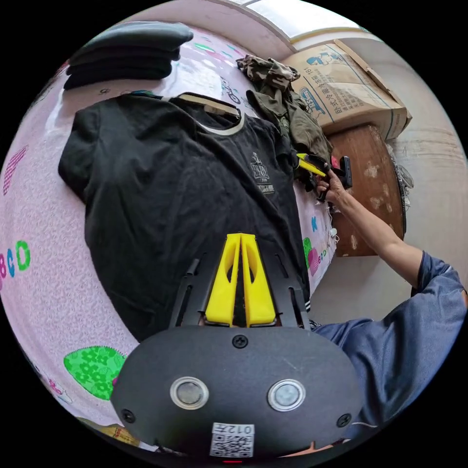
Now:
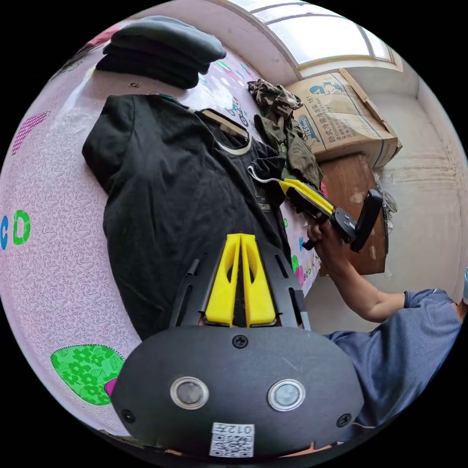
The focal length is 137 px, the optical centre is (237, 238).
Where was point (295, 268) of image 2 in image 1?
[308, 251]
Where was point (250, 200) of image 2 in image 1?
[248, 183]
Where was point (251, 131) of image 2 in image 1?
[244, 108]
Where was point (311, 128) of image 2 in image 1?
[314, 100]
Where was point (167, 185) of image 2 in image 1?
[144, 184]
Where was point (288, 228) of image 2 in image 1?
[298, 208]
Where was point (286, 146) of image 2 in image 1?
[288, 119]
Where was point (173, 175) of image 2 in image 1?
[150, 171]
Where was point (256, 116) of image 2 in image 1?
[248, 92]
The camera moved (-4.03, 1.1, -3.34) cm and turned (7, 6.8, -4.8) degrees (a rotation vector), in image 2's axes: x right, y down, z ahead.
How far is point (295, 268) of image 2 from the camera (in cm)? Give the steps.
Same point in image 1: (308, 251)
Lens distortion: too large to triangulate
Depth by eye ≈ 61.6 cm
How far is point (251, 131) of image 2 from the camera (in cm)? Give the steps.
Same point in image 1: (244, 108)
Lens distortion: too large to triangulate
Depth by eye ≈ 45.1 cm
